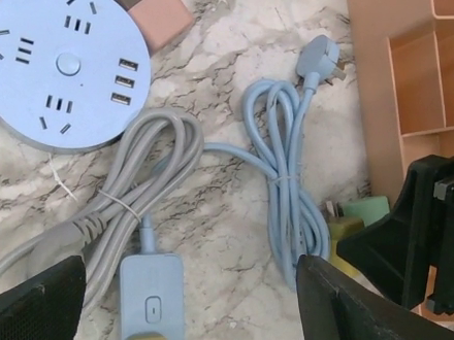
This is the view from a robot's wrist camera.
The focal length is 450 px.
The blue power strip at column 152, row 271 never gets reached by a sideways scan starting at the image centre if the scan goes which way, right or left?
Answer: right
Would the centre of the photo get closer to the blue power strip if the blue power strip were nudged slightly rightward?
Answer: yes
